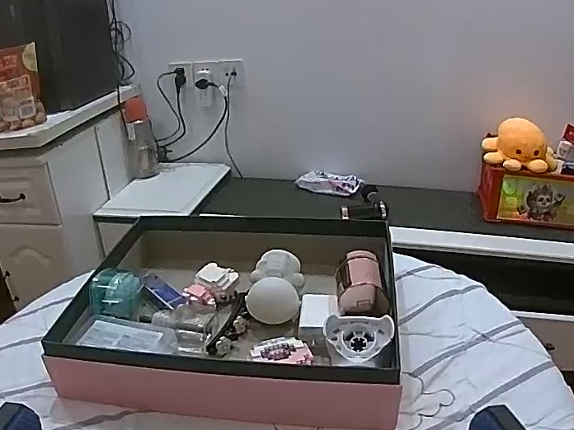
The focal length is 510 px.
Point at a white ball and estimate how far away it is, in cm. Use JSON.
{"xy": [271, 301], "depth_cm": 45.7}
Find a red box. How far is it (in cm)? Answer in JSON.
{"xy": [560, 202], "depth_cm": 120.3}
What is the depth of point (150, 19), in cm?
147.9
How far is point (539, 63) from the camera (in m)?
1.231
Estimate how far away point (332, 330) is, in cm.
39.1
